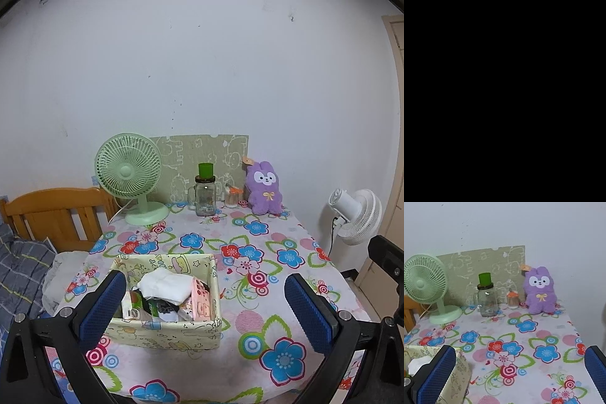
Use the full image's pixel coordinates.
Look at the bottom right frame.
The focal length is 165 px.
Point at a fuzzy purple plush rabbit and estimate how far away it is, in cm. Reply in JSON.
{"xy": [541, 290], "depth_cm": 69.3}
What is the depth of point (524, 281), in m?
0.746
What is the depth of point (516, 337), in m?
0.558
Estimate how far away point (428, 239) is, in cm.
70.0
